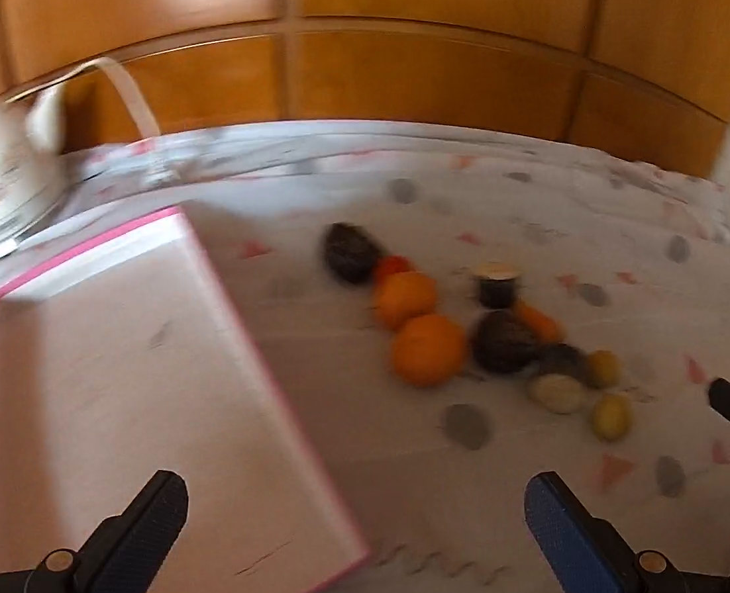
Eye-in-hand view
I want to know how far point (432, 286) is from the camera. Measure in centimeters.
25.2 cm

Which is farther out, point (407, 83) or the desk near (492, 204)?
point (407, 83)

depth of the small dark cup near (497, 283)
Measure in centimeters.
27.3 cm

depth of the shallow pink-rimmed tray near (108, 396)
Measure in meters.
0.204 m

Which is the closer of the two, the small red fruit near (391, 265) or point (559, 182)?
the small red fruit near (391, 265)

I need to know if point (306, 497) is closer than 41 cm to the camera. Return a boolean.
true

